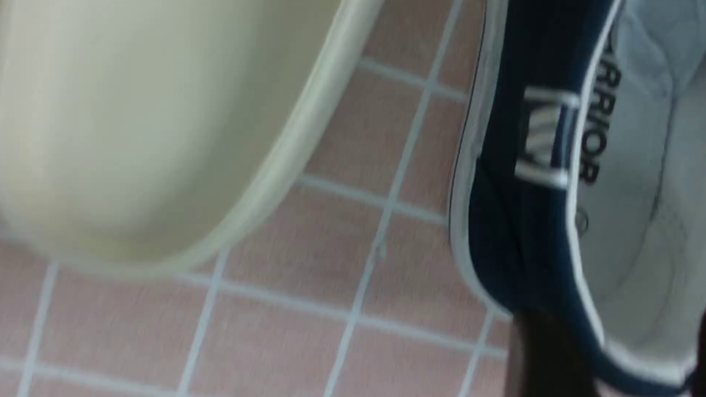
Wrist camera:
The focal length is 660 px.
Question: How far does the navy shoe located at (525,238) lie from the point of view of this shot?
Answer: 17.5 centimeters

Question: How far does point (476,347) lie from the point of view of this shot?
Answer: 24.9 centimeters

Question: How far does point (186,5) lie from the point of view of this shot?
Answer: 19.4 centimeters

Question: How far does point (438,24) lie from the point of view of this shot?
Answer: 22.5 centimeters

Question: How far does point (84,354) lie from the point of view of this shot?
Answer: 22.5 centimeters

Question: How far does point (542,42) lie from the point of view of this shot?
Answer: 17.4 centimeters

